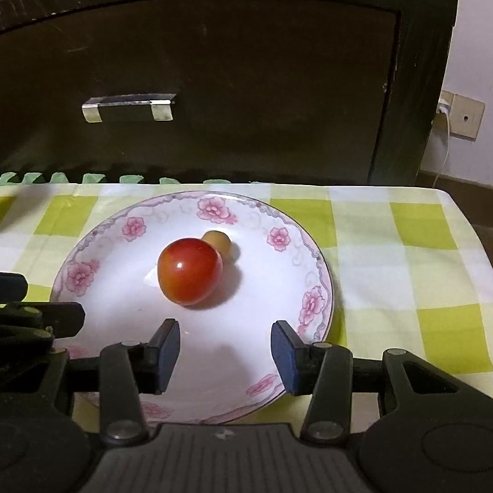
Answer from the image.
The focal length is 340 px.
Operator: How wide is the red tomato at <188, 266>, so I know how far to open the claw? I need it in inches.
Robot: I'd estimate 1.7 inches.
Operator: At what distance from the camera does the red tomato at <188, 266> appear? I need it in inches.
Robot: 8.1 inches or so.
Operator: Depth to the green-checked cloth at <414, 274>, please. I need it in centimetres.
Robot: 23.3 centimetres or so.
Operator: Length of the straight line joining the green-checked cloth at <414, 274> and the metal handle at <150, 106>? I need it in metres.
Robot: About 0.253 metres, straight-line.
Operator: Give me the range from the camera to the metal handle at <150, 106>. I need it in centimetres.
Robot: That's 26.9 centimetres.
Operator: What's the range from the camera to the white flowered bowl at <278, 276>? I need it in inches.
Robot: That's 9.2 inches.
